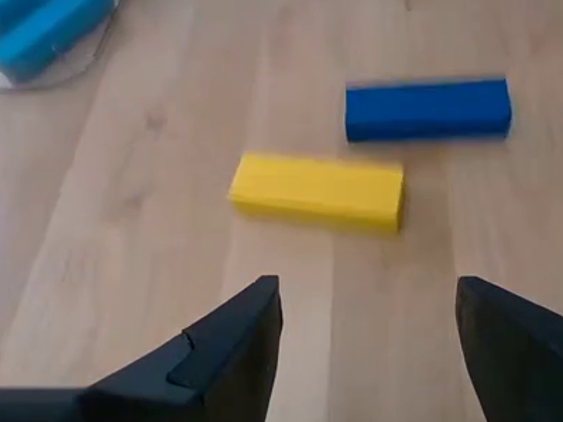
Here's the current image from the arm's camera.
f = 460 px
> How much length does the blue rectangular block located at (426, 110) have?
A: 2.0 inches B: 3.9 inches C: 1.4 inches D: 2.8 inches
D
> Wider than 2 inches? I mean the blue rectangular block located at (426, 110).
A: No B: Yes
A
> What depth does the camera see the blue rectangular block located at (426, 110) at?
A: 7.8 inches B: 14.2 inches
A
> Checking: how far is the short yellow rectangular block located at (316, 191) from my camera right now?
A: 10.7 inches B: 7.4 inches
B
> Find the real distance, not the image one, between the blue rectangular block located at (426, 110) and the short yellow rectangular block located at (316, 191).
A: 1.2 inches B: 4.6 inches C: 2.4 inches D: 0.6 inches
C
